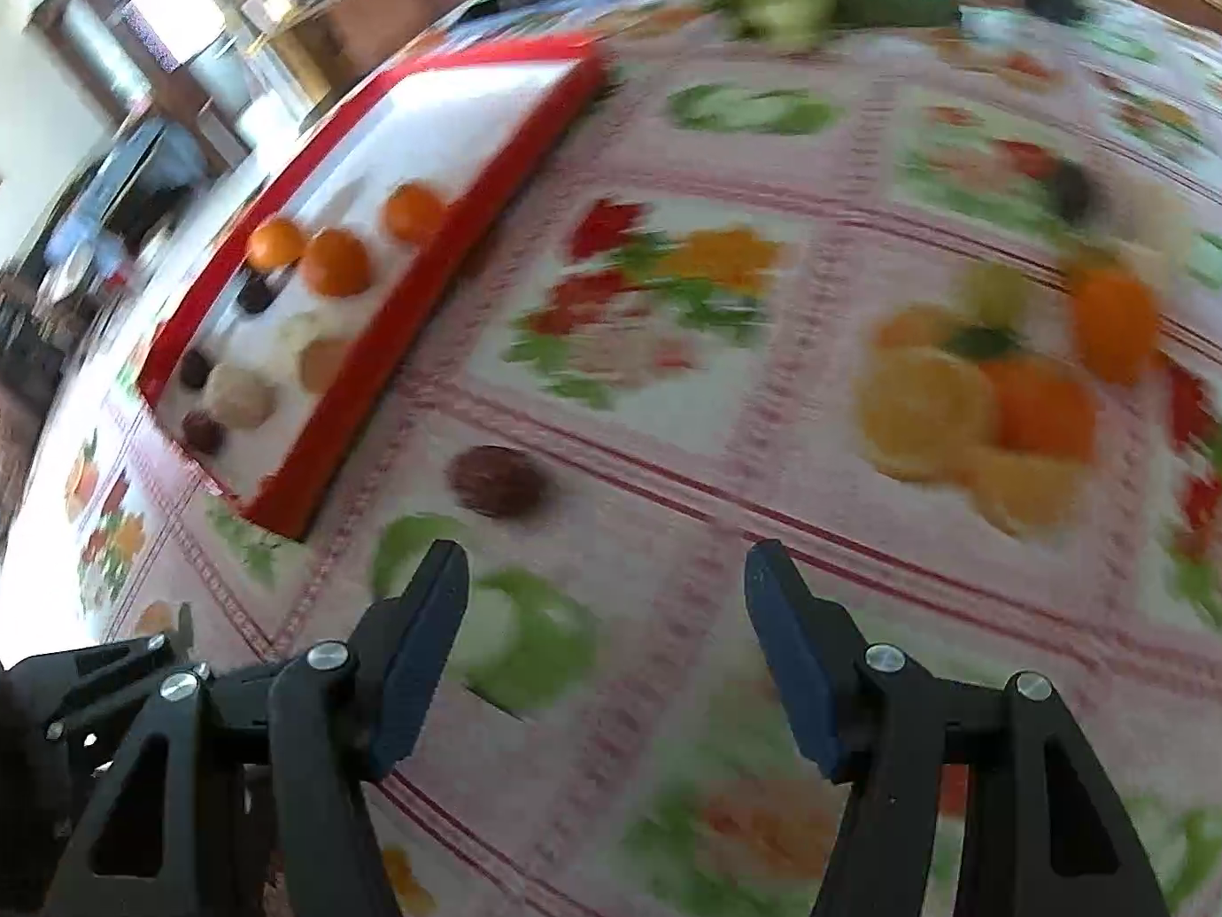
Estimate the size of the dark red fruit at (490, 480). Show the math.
Physical span ≈ 3.4 cm
Endpoints: (447, 470), (551, 496)
Apparent span = √((551 − 447)² + (496 − 470)²) = 107 px
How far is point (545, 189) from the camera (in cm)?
24.1
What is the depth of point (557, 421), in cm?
17.8
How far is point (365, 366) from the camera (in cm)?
18.9
